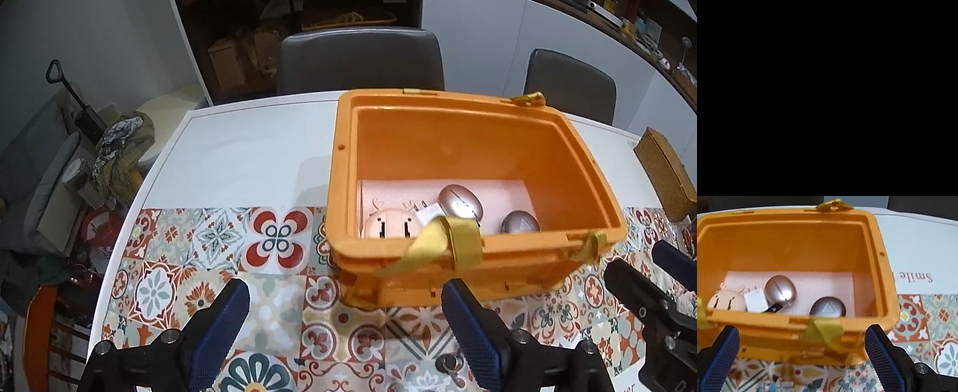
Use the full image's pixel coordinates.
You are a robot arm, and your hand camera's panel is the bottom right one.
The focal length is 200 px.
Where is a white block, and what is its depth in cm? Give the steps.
Location: (755, 300)
Edge pixels: (745, 305), (765, 297)
Apparent size = √((765 − 745)² + (305 − 297)²) = 22 px
Actual size ≈ 3.5 cm
Depth = focal length × actual size / apparent size = 200 × 3.5 / 22 = 31.8 cm
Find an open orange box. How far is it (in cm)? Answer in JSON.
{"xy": [773, 234], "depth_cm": 32.1}
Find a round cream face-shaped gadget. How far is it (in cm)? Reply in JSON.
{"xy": [727, 302], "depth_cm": 31.1}
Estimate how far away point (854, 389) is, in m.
0.258
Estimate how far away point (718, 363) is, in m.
0.081
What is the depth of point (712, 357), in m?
0.080
